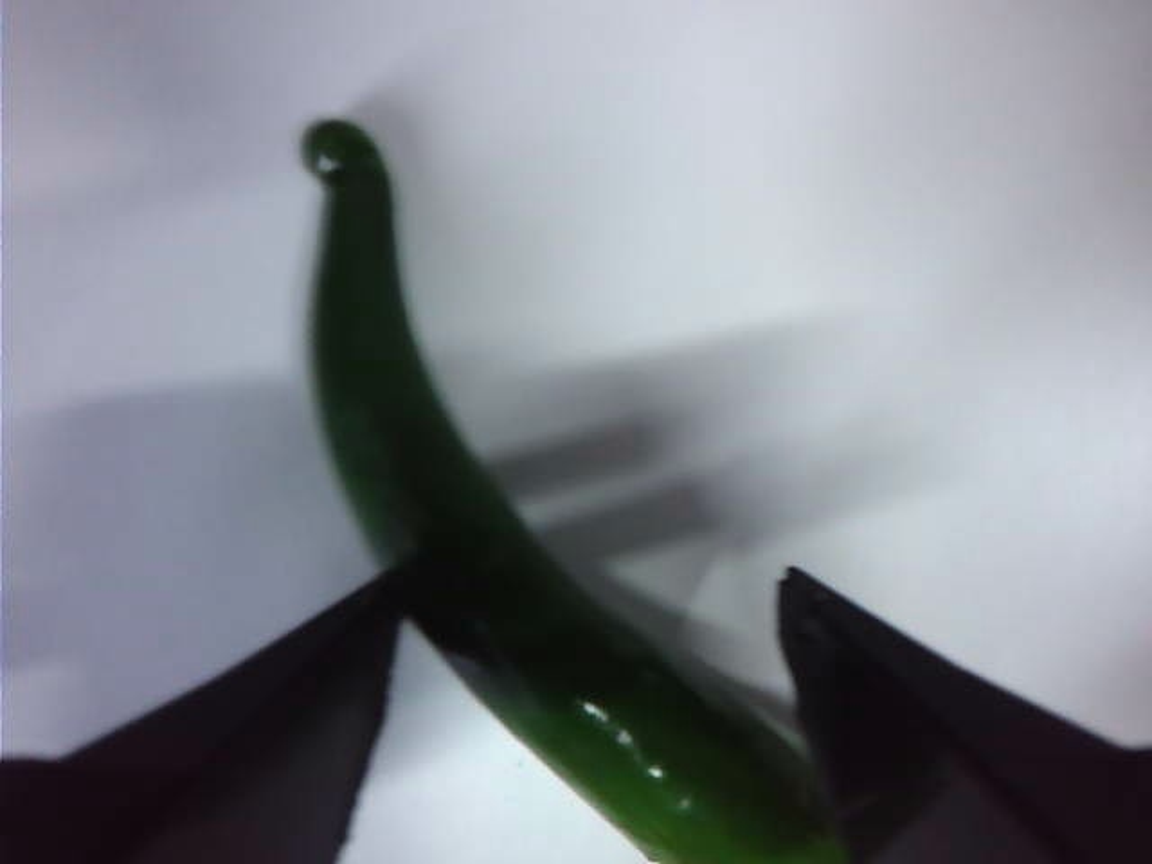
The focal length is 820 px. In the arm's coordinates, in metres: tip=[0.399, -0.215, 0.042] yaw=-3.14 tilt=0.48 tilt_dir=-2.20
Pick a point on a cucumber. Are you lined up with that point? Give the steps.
Cucumber: at (485, 558)
Spot straight below the gripper: (589, 598)
Gap right in the picture: about -0.019 m
Gap up in the picture: about 0.008 m
Picture right, in the arm's axes = (cos(yaw), sin(yaw)) = (cos(-3.14), sin(-3.14)) = (-1.000, -0.002)
Picture up, in the arm's axes = (-sin(yaw), cos(yaw)) = (0.002, -1.000)
Move = gap right * picture right + gap up * picture up = -0.019 * (-1.000, -0.002) + 0.008 * (0.002, -1.000) = (0.019, -0.008) m
New position = tip + move = (0.399, -0.215) + (0.019, -0.008) = (0.418, -0.223) m
Distance to move = sqrt(0.019^2 + (-0.008)^2) = 0.021 m
Lined up (within 0.02 m)? 0.021 >= 0.02, so no
